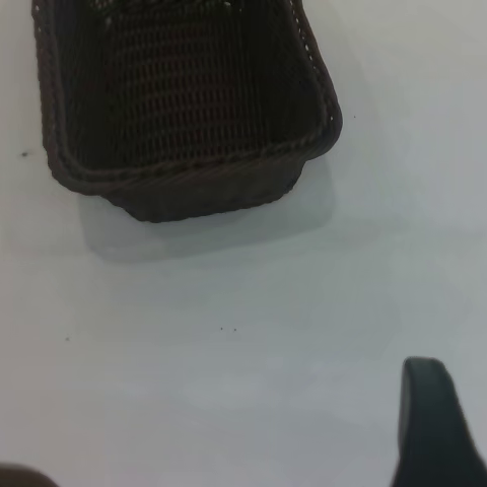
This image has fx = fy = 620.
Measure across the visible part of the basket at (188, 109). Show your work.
Actual span ≈ 18.9 cm
Edge pixels: (43, 111), (339, 111)
Apparent span = 339 - 43 = 296 px
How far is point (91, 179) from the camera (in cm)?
38.2
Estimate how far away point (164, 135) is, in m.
0.510
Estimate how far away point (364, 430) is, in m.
0.422
